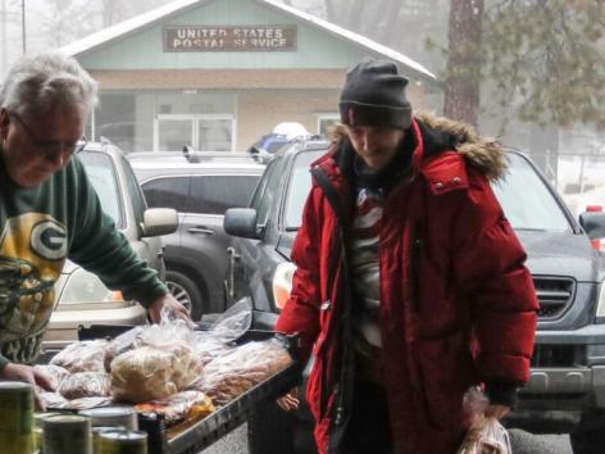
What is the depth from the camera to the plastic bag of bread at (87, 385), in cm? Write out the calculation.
Edge pixels: (58, 387), (110, 383)
Actual size across the line of sight ~ 16.8 cm
Size in the image = sqrt((110 - 58)**2 + (387 - 383)**2) = 52 px
Focal length ~ 1300 px
Depth = focal length * actual size / size in the image = 1300 * 16.8 / 52 = 420.0 cm
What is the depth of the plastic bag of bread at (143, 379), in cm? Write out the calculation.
Edge pixels: (109, 373), (175, 373)
Actual size across the line of sight ~ 20.7 cm
Size in the image = 175 - 109 = 66 px
Depth = focal length * actual size / size in the image = 1300 * 20.7 / 66 = 407.7 cm
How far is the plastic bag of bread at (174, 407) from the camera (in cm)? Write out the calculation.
Edge pixels: (141, 412), (207, 395)
Actual size across the line of sight ~ 20.5 cm
Size in the image = sqrt((207 - 141)**2 + (412 - 395)**2) = 68 px
Depth = focal length * actual size / size in the image = 1300 * 20.5 / 68 = 391.9 cm
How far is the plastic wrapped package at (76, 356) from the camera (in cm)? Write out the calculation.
Edge pixels: (52, 357), (106, 355)
Actual size across the line of sight ~ 18.6 cm
Size in the image = sqrt((106 - 52)**2 + (357 - 355)**2) = 54 px
Depth = focal length * actual size / size in the image = 1300 * 18.6 / 54 = 447.8 cm
